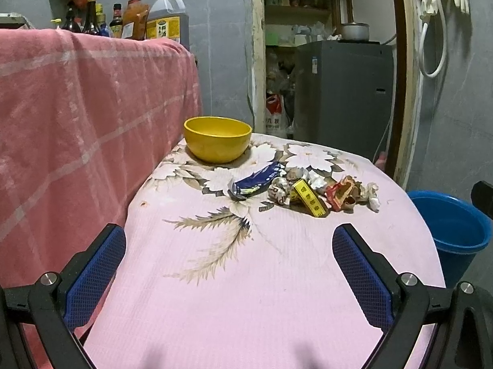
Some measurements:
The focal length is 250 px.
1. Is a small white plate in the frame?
Nope.
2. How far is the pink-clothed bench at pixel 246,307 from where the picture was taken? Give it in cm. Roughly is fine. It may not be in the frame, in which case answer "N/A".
19 cm from the camera.
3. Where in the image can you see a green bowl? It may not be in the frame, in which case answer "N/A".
N/A
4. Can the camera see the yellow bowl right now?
Yep.
